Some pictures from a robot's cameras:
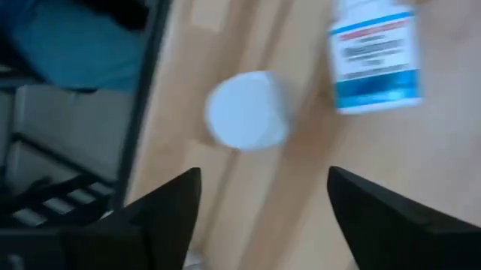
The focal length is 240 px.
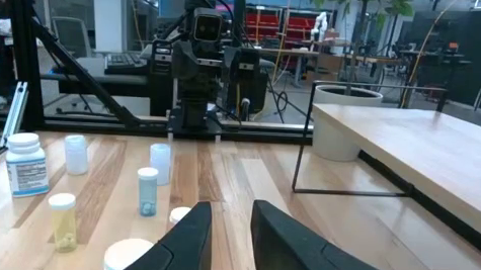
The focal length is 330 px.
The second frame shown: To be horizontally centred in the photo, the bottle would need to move right.
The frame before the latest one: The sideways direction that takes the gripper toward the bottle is right.
